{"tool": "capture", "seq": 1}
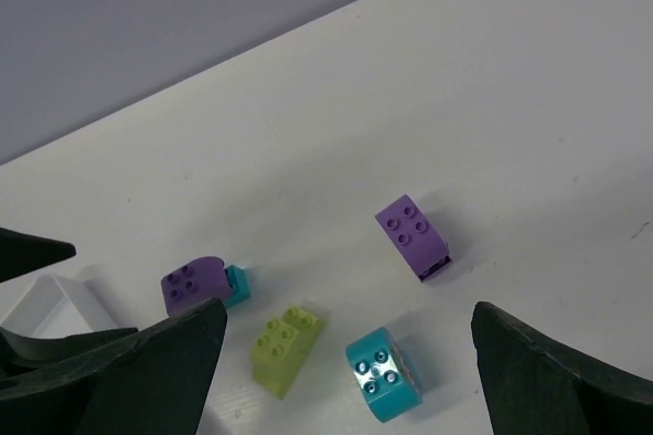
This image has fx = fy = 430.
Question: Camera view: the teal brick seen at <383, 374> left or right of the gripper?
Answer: Confirmed: right.

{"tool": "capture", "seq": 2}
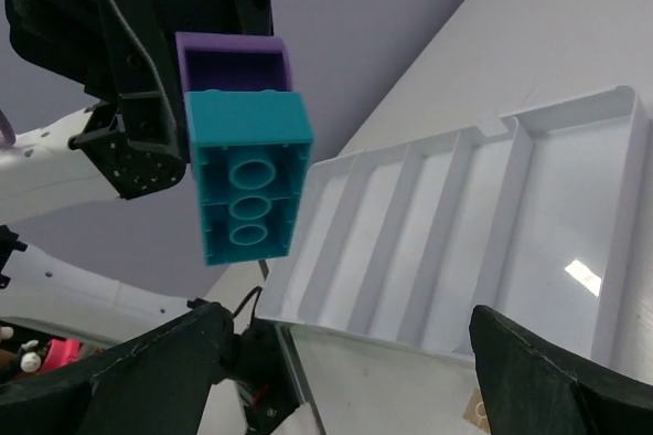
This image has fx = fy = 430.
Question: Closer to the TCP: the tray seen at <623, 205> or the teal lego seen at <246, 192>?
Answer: The teal lego sits closer.

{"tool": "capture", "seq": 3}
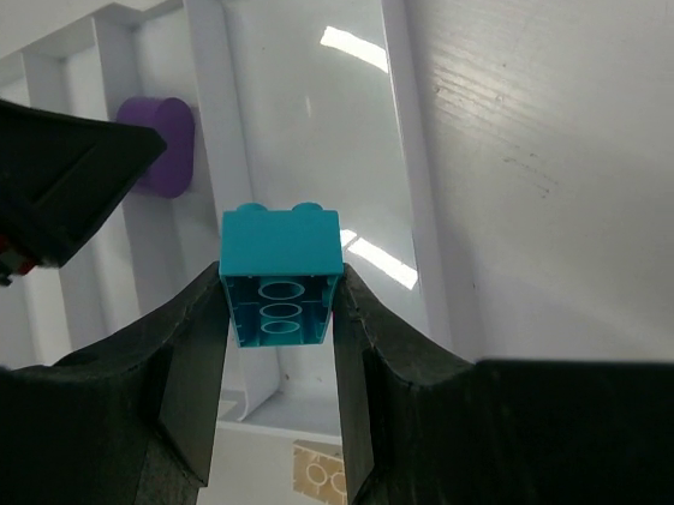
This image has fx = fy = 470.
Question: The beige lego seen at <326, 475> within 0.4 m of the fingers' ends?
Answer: yes

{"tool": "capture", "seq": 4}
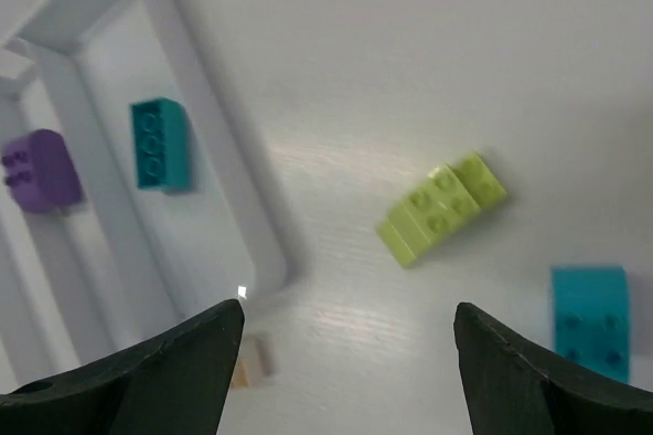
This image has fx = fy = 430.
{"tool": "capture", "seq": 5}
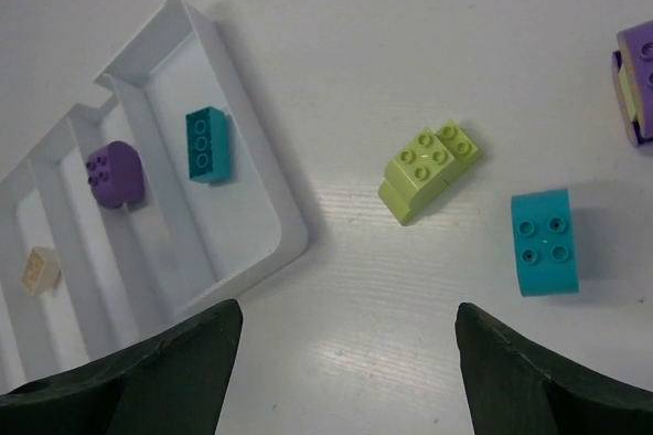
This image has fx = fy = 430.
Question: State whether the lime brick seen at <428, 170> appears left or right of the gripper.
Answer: Going by the photo, right.

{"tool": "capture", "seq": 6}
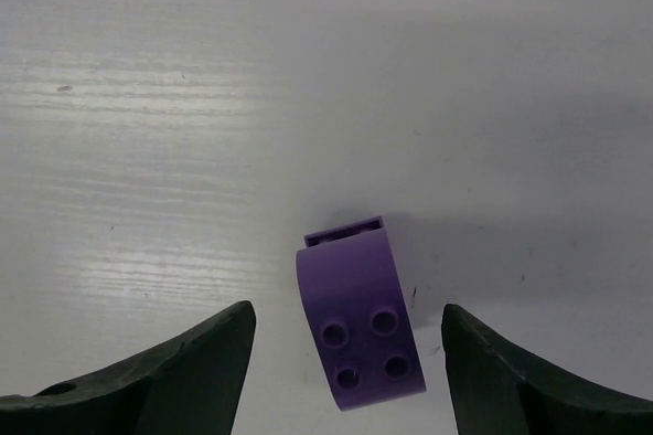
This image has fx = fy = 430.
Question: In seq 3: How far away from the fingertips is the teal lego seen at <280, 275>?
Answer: My estimate: 0.018 m.

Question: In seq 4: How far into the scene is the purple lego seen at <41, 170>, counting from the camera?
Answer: Depth: 0.337 m.

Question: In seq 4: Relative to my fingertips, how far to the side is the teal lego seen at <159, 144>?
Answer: 0.144 m to the left, approximately.

